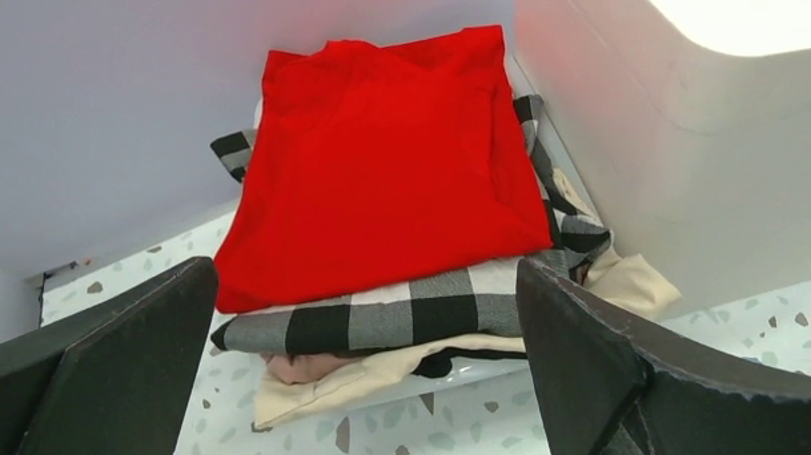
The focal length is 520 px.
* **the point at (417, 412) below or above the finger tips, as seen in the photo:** below
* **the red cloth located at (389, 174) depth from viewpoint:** 17 inches
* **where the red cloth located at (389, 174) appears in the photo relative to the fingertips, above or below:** above
